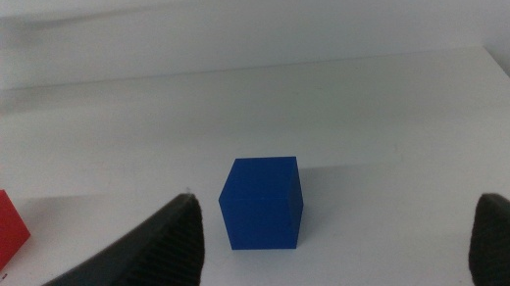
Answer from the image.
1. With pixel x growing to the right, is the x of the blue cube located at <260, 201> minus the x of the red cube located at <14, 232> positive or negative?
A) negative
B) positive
B) positive
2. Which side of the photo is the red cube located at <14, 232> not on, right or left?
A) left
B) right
B) right
